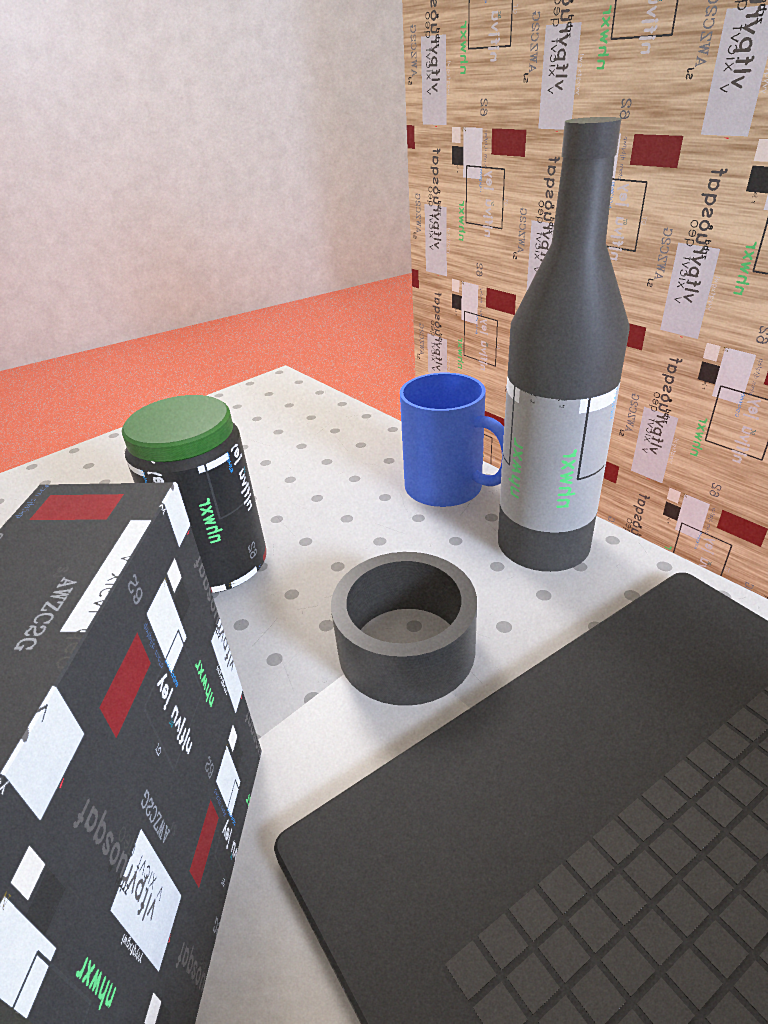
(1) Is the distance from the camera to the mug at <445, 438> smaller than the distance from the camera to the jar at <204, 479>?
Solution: No.
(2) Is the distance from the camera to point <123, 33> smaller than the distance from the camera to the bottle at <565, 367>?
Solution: No.
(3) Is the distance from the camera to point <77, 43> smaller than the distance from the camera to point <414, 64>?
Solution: No.
